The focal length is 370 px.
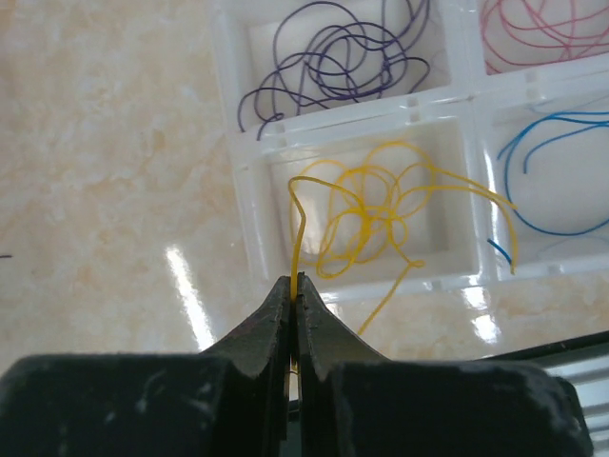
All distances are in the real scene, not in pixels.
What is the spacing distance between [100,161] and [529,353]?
435 millimetres

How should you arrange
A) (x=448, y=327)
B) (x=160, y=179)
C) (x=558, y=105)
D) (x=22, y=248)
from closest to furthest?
(x=558, y=105) < (x=448, y=327) < (x=160, y=179) < (x=22, y=248)

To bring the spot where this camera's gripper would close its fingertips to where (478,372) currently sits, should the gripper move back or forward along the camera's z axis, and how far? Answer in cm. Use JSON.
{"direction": "back", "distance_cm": 11.6}

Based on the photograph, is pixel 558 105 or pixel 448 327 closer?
pixel 558 105

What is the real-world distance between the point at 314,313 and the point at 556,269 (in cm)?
20.8

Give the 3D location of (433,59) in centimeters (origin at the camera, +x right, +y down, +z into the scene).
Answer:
(8.9, -11.9, 25.6)

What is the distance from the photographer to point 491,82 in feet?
0.749

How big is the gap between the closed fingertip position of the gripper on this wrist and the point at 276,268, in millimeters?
163

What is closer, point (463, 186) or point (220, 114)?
point (463, 186)

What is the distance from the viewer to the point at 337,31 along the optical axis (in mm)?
307

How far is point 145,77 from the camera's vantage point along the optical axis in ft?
1.142

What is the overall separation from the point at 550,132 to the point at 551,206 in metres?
0.059

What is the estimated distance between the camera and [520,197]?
0.304 metres

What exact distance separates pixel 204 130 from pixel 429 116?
204 mm

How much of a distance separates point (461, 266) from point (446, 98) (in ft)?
0.360

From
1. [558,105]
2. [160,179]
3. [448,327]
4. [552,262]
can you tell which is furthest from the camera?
[160,179]

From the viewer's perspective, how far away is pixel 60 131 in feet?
1.211

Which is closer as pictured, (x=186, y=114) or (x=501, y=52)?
(x=501, y=52)

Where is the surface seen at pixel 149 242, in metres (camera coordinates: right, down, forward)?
(-0.152, 0.010, 0.366)

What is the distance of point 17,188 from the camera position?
0.384 m

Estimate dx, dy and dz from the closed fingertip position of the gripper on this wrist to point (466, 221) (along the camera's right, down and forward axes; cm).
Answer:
(11.1, -2.7, 9.8)

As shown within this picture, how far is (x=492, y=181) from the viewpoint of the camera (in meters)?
0.235

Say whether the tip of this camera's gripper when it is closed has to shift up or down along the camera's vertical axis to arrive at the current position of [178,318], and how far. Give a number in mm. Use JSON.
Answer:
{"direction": "down", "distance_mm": 66}

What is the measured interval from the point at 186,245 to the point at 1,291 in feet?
0.743

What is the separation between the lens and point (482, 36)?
11.57 inches

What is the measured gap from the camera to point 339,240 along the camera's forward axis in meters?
0.330

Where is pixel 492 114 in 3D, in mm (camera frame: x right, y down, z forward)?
(117, -73, 231)
